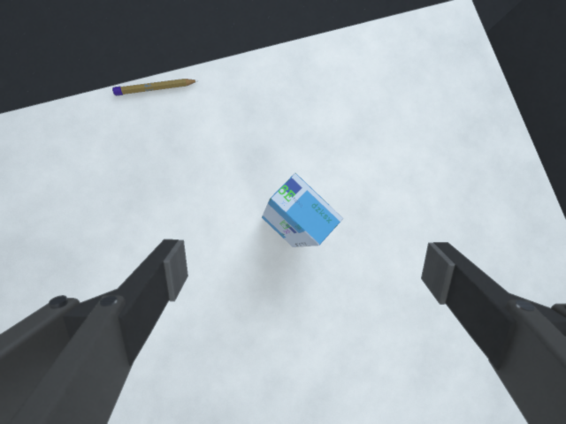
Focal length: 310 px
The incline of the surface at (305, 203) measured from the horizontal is 0°.
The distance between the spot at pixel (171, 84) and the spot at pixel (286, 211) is 0.235 metres.
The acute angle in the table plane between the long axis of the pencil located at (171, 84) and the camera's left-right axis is 12°.
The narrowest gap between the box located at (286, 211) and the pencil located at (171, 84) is 0.169 metres.
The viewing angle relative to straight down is 10°.
